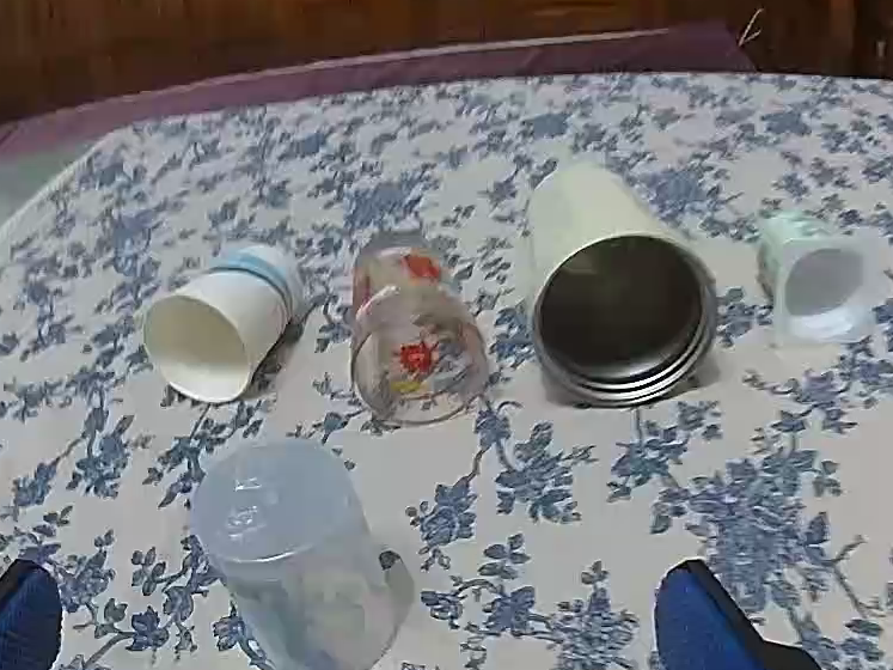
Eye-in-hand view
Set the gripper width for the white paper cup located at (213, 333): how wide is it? 5.7 cm
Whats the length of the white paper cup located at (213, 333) 10.1 cm
